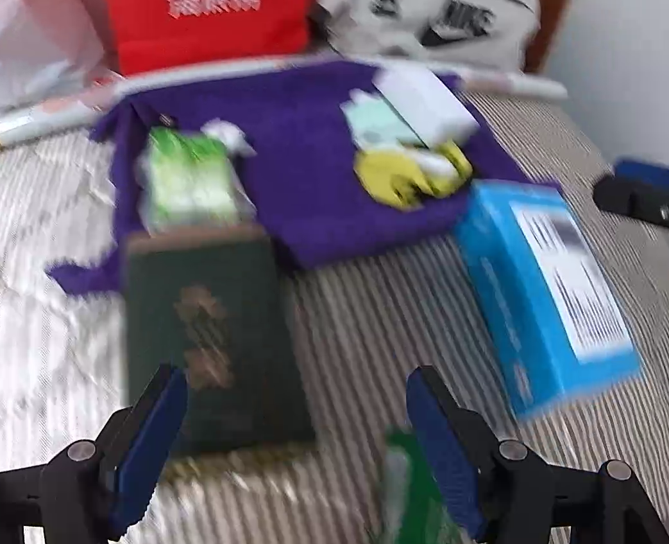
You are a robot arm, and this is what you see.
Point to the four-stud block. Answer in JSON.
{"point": null}
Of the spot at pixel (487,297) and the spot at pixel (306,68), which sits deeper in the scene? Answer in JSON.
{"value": "spot at pixel (306,68)"}
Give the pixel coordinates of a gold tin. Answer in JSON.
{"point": null}
